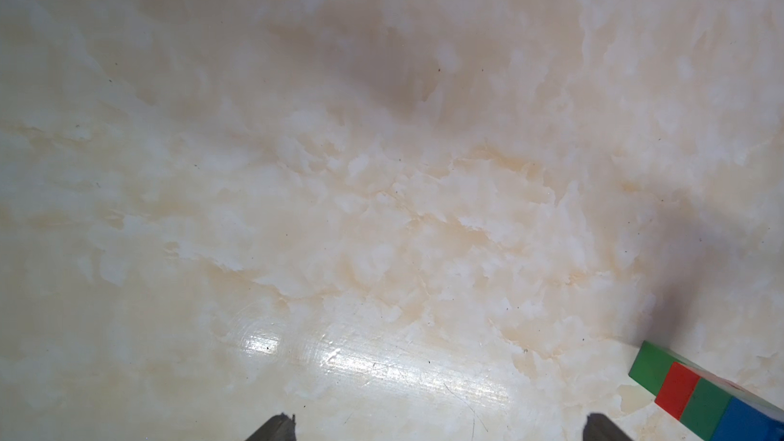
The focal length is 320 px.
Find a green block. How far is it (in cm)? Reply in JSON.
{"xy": [710, 400], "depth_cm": 19.9}
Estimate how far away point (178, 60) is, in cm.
16.4
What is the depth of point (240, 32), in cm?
16.7
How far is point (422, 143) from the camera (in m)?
0.197
